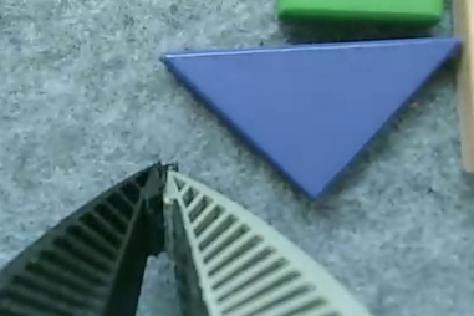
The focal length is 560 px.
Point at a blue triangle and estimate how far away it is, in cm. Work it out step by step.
Position in the image: (317, 100)
Edge pixels: (310, 45), (318, 194)
Size in the image = sqrt((318 - 310)^2 + (194 - 45)^2) = 149 px
Actual size ≈ 3.1 cm
Distance from the camera = focal length * actual size / size in the image = 560 * 3.1 / 149 = 11.7 cm
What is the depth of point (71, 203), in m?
0.13
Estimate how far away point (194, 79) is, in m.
0.12
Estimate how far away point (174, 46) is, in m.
0.13
